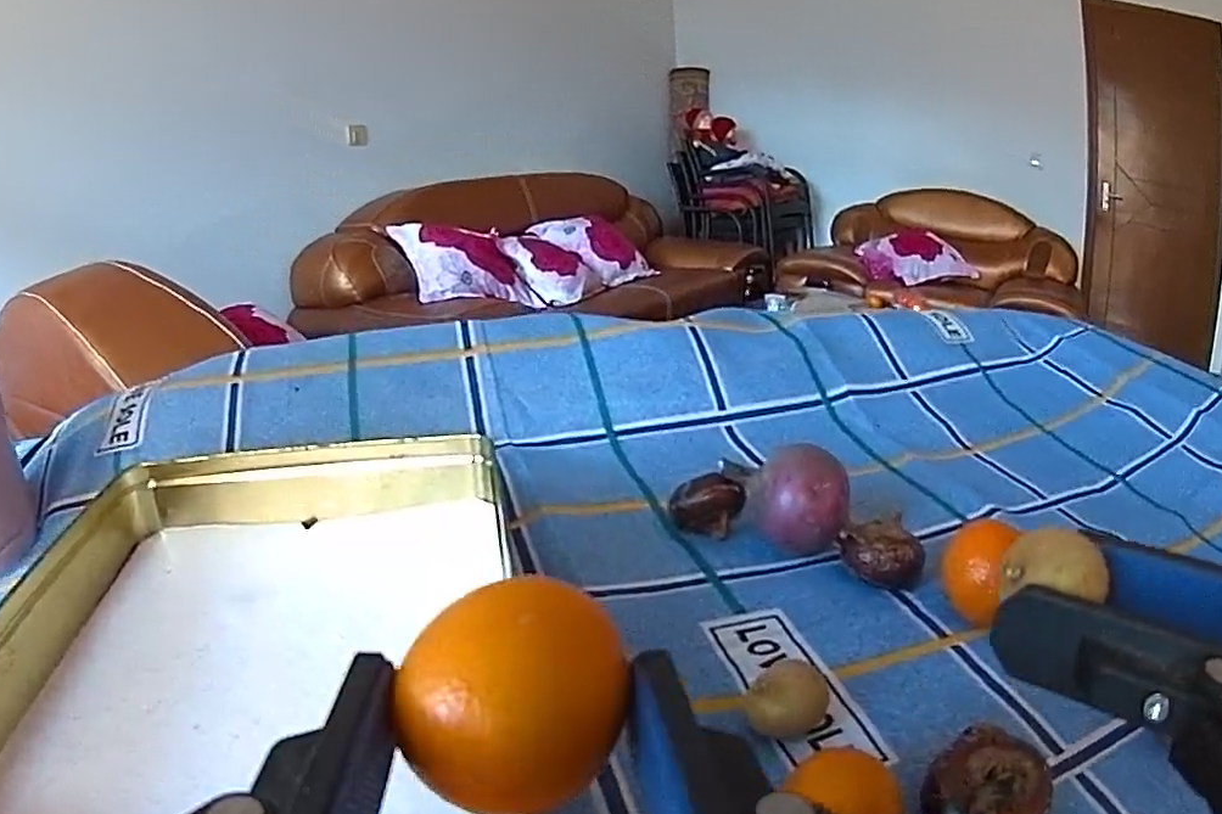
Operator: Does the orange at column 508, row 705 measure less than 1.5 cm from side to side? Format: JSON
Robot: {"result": false}
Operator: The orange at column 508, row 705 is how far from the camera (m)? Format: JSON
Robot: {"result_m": 0.101}
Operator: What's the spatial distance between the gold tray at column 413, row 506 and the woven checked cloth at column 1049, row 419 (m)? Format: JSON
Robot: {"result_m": 0.450}
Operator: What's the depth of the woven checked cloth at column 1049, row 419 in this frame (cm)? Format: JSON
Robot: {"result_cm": 43.8}
